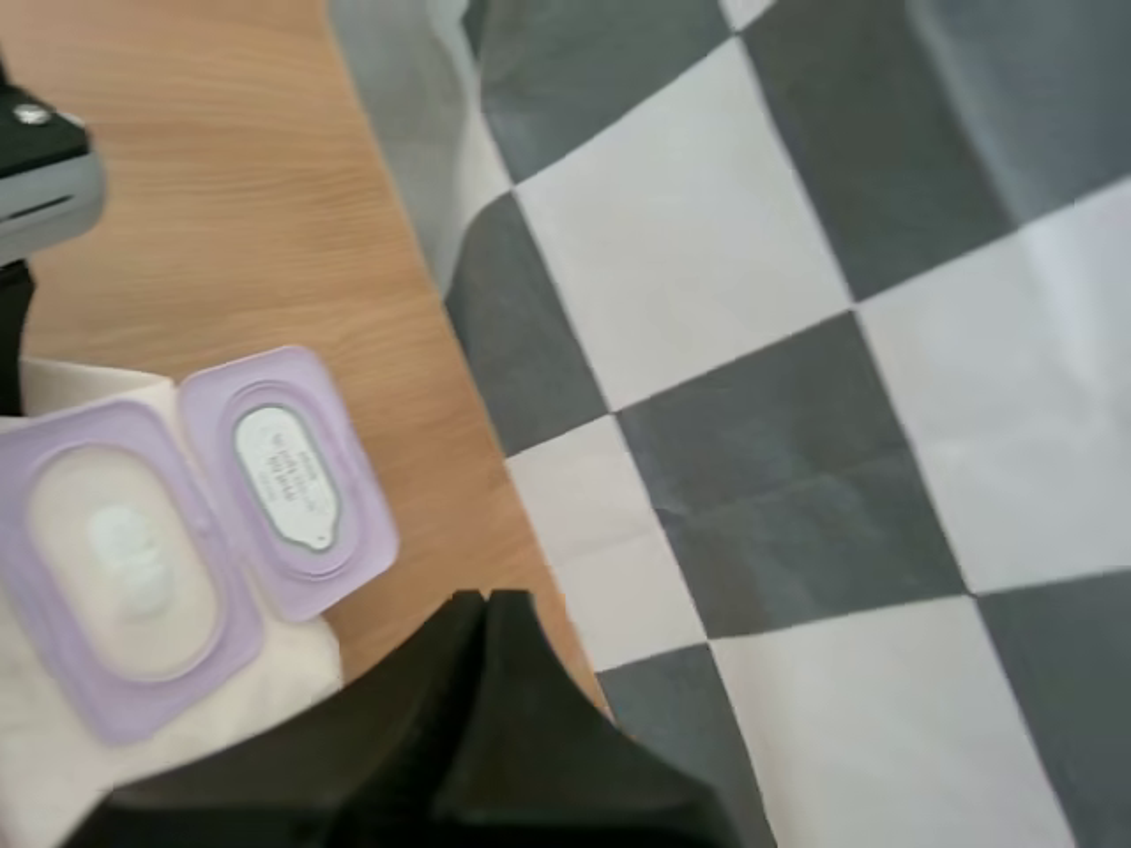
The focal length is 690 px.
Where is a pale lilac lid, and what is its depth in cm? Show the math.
Position in the image: (265, 416)
Opposite edges: (238, 361), (344, 594)
Apparent span = sqrt((344 - 238)**2 + (594 - 361)**2) = 256 px
Real span ~ 11.0 cm
Depth = focal length * real span / apparent span = 690 * 11.0 / 256 = 29.6 cm
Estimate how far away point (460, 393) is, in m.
0.46
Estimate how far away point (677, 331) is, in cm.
40.7
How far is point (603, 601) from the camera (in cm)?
45.5
